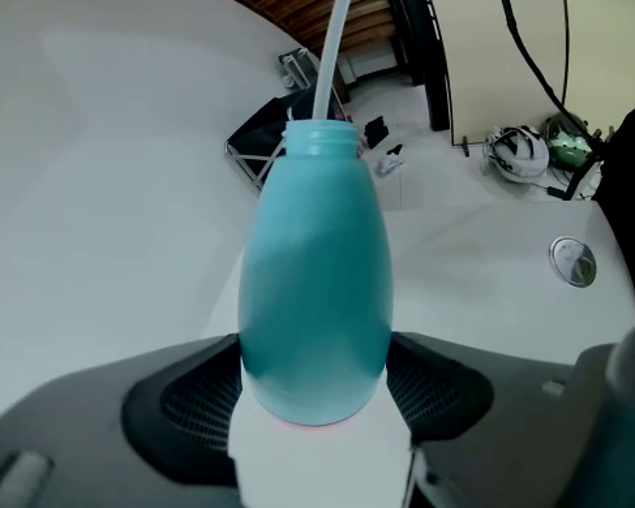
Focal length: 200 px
Q: How far does the bottle at column 317, row 291 lie from the point of view of this shot? Round it.
A: 6 centimetres
Q: What's farther from the viewpoint: pixel column 372, row 107 or pixel column 365, row 334?
A: pixel column 372, row 107
Q: Which is nearer in depth, pixel column 348, row 95 or pixel column 300, row 76?
A: pixel column 300, row 76
